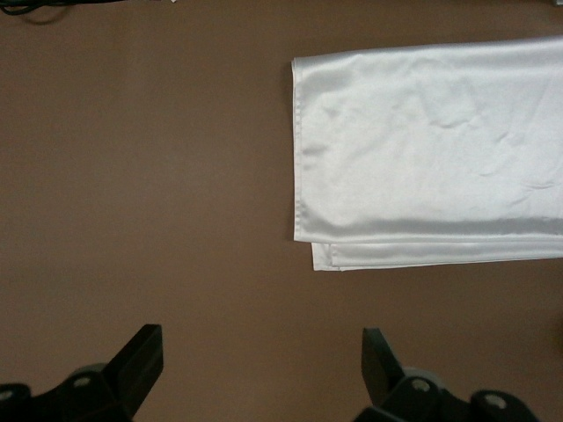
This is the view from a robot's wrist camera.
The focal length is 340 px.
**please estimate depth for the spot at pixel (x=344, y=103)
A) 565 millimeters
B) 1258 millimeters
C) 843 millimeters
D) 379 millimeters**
A

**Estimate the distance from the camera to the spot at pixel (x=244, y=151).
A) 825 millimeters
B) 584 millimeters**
B

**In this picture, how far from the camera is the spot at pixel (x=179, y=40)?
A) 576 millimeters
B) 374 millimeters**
A

